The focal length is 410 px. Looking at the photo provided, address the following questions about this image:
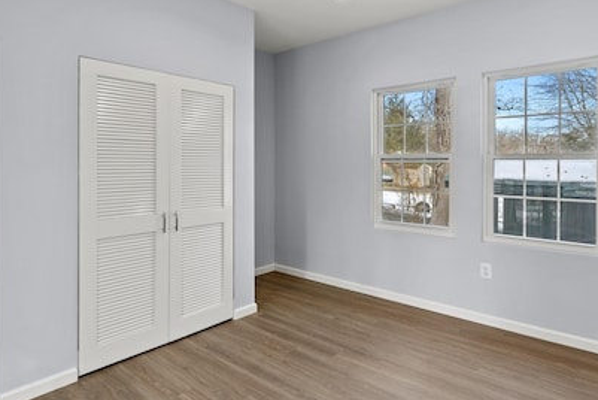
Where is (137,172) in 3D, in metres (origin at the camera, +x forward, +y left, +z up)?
(2.88, 1.14, 0.21)

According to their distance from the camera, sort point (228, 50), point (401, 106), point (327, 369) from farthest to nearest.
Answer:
1. point (401, 106)
2. point (228, 50)
3. point (327, 369)

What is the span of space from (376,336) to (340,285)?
4.24ft

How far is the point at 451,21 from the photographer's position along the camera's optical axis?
11.5ft

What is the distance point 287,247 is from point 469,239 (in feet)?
7.51

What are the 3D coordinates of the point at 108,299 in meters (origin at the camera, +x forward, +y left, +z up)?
(2.81, 1.27, -0.64)

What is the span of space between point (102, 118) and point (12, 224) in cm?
81

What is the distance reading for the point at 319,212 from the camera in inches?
187

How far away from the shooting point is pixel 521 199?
334 cm

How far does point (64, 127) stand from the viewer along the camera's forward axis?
2.50 metres

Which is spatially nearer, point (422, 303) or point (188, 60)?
point (188, 60)

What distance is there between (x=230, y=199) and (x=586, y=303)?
112 inches

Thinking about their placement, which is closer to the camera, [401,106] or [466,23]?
[466,23]

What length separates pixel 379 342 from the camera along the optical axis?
324cm

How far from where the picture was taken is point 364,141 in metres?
4.28

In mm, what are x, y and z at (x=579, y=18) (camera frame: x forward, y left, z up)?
(2857, -2062, 1339)

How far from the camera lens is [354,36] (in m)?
4.24

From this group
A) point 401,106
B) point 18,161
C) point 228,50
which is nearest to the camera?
point 18,161

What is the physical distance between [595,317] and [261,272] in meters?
3.39

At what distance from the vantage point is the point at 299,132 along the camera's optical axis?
486 centimetres

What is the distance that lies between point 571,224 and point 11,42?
3.95 meters

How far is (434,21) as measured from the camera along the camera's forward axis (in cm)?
361

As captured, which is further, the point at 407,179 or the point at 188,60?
the point at 407,179
